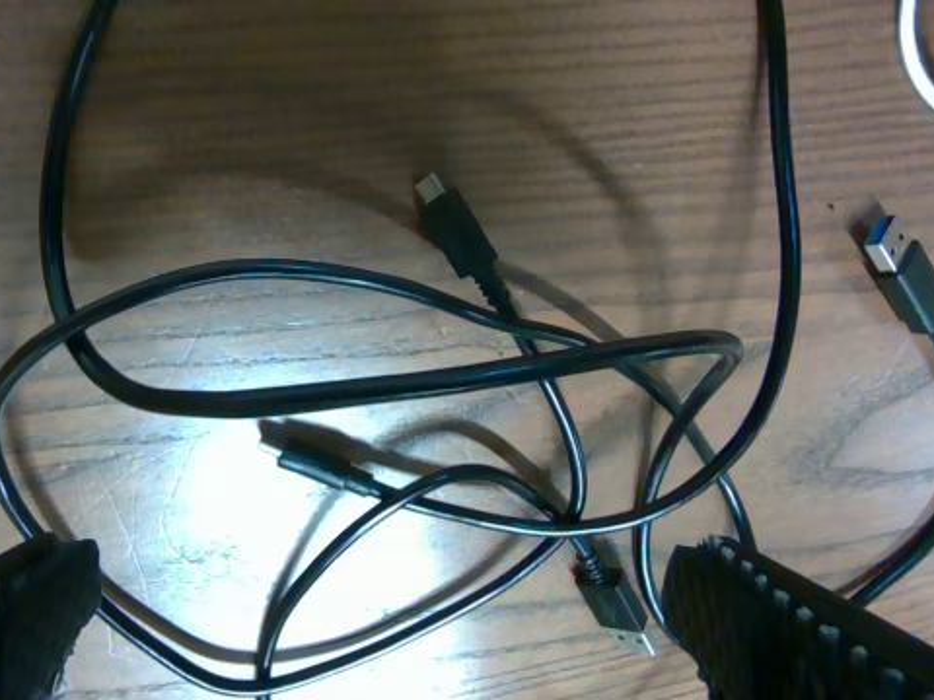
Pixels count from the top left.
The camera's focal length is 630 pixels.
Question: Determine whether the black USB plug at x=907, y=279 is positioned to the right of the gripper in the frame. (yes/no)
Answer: Yes

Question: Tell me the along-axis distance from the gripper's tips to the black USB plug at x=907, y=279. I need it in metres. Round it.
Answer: 0.10 metres

